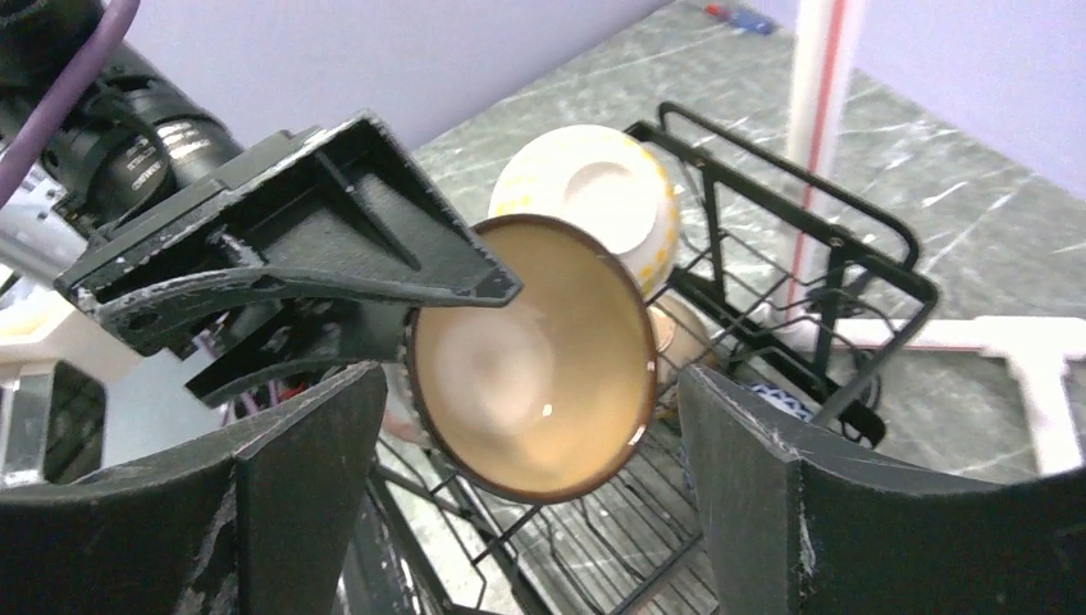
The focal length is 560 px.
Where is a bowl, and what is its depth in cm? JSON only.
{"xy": [529, 370], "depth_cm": 23.4}
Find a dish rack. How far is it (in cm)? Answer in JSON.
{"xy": [597, 554], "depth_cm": 46.8}
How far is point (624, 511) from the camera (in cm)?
48.0
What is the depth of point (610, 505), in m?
0.486
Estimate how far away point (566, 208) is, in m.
0.293
